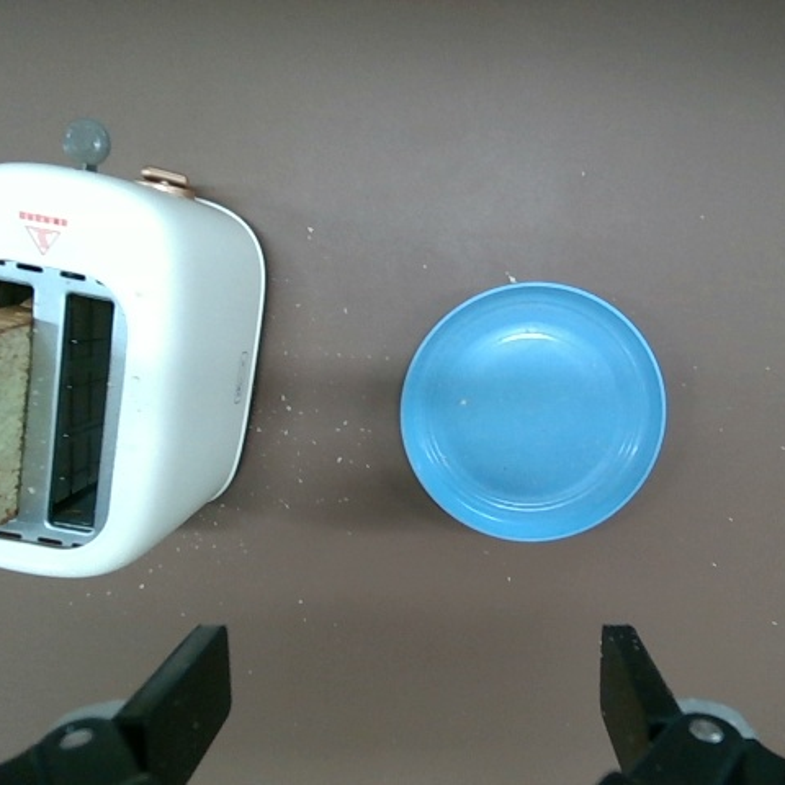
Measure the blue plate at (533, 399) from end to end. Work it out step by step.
Real size ~ 19.8 cm
Edge pixels: (401, 412), (664, 412)
Size in pixels = 664 - 401 = 263 px
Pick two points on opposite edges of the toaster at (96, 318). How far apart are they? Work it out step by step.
Real size ~ 21.4 cm
Edge pixels: (96, 174), (96, 574)
Size in pixels = 574 - 174 = 400 px
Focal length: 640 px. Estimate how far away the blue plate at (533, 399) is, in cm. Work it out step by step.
Distance from the camera = focal length * real size / size in pixels = 640 * 19.8 / 263 = 48.2 cm
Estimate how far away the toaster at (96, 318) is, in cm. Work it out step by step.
Distance from the camera = focal length * real size / size in pixels = 640 * 21.4 / 400 = 34.2 cm
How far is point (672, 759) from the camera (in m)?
0.097
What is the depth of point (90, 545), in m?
0.341
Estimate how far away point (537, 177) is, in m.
0.469
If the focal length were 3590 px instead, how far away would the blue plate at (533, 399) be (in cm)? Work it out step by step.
Distance from the camera = focal length * real size / size in pixels = 3590 * 19.8 / 263 = 270.3 cm
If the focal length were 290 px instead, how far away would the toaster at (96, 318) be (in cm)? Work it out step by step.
Distance from the camera = focal length * real size / size in pixels = 290 * 21.4 / 400 = 15.5 cm
